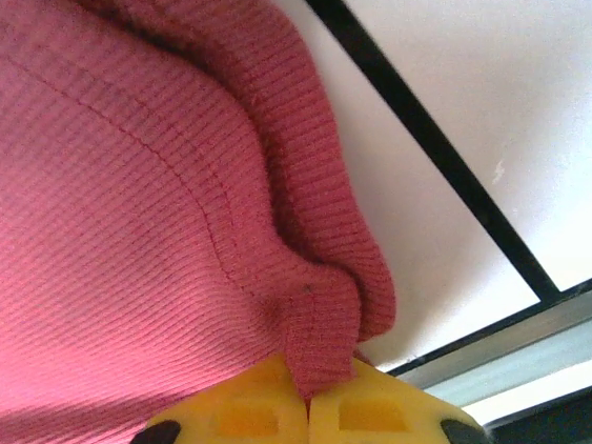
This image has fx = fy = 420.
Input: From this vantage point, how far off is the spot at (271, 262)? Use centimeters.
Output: Roughly 7.0 cm from the viewpoint.
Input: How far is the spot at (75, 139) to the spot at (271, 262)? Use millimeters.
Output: 37 mm or so.
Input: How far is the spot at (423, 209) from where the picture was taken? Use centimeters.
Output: The camera is 7.1 cm from the spot at (423, 209).
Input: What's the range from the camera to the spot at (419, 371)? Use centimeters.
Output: 9.5 cm.
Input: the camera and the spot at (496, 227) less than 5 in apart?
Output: yes
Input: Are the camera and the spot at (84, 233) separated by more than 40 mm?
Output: yes
